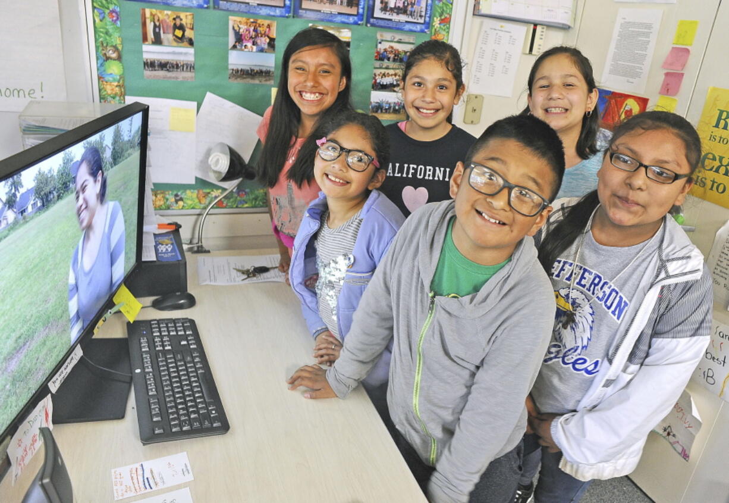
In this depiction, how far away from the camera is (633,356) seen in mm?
1182

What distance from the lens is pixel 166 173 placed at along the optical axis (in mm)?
1847

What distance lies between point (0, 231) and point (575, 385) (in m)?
1.16

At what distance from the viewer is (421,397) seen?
3.55ft

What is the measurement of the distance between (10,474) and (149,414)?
248 mm

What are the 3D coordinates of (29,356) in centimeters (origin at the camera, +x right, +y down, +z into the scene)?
(-52, 16, 81)

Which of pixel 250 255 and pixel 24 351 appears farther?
pixel 250 255

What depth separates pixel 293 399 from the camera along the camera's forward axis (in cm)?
114

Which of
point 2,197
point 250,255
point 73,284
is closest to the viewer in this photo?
point 2,197

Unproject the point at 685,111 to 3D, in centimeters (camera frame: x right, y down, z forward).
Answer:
(111, -48, 182)

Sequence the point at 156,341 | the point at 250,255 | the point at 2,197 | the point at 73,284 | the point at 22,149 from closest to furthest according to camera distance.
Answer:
the point at 2,197, the point at 73,284, the point at 156,341, the point at 22,149, the point at 250,255

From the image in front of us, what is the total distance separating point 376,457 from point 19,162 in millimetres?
763

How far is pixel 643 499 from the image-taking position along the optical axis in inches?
77.2

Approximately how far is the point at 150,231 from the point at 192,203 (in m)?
0.33

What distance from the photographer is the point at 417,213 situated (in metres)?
1.14

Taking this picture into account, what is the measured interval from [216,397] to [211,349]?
0.71ft

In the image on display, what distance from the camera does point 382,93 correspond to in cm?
204

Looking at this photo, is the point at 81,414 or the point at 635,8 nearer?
the point at 81,414

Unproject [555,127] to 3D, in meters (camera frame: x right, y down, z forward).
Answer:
(0.58, -0.38, 1.60)

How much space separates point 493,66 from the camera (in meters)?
2.15

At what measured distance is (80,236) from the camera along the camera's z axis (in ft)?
3.08

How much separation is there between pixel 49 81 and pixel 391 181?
109 centimetres

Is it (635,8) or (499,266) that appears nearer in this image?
(499,266)
